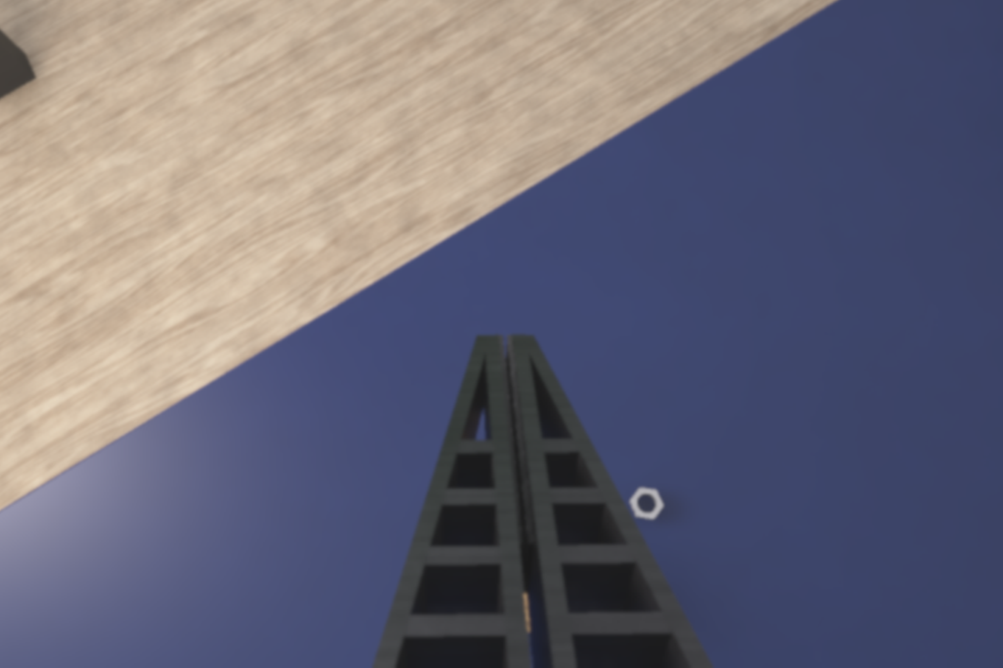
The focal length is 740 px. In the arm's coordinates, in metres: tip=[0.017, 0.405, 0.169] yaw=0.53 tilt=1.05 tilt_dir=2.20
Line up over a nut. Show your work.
Nut: at (654, 497)
Where the gripper would land if it went straight down: (555, 502)
Gap right in the picture ~ 0.045 m
Gap up in the picture ~ 0.000 m
Picture right, in the arm's axes = (cos(yaw), sin(yaw)) = (cos(0.53), sin(0.53)) = (0.863, 0.506)
Picture up, in the arm's axes = (-sin(yaw), cos(yaw)) = (-0.506, 0.863)
Move = gap right * picture right + gap up * picture up = 0.045 * (0.863, 0.506) + 0.000 * (-0.506, 0.863) = (0.039, 0.023) m
New position = tip + move = (0.017, 0.405) + (0.039, 0.023) = (0.056, 0.428) m
Length of the move = sqrt(0.039**2 + 0.023**2) = 0.045 m
Lined up to begin with (within 0.02 m)? 0.045 >= 0.02, so no
